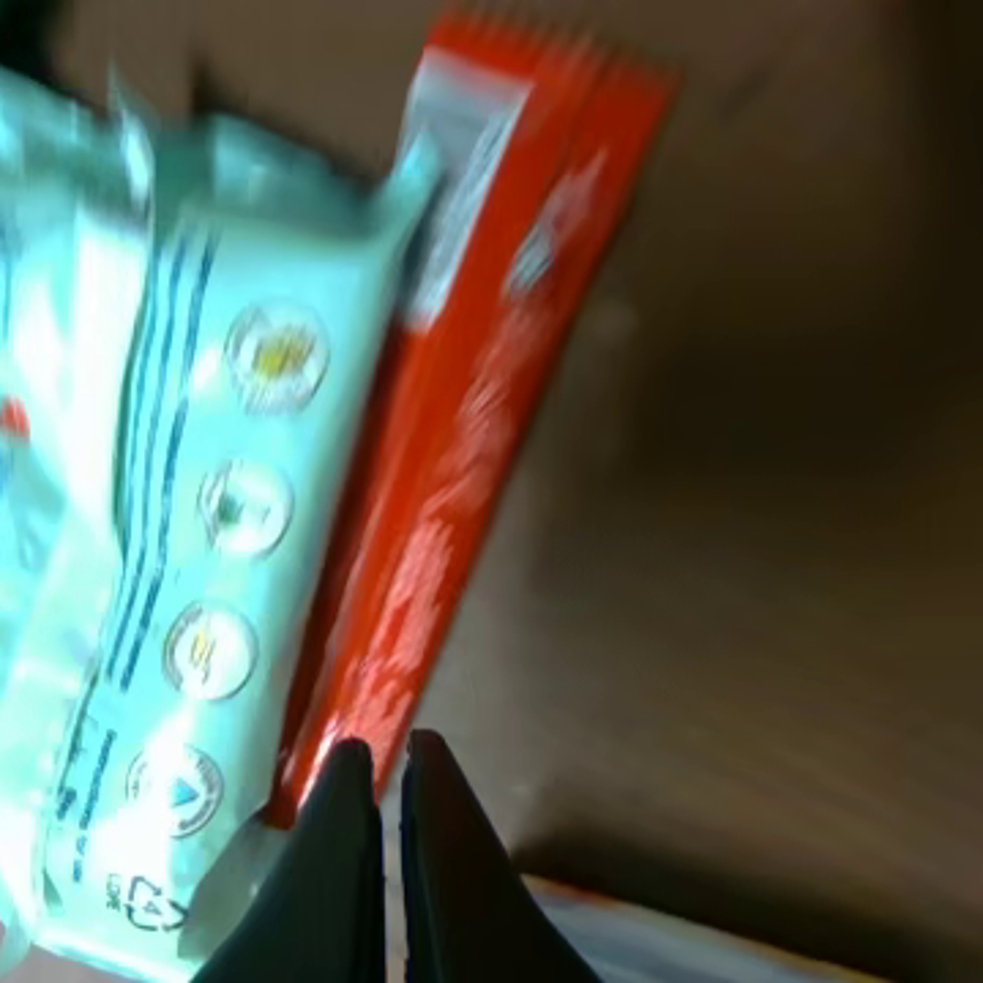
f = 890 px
**What's the move from fingertips to the red packet at pixel (533, 107), per gripper axis? Answer in cm. Tell me briefly.**
2.2 cm to the right, 6.8 cm up and 6.0 cm forward in the gripper frame.

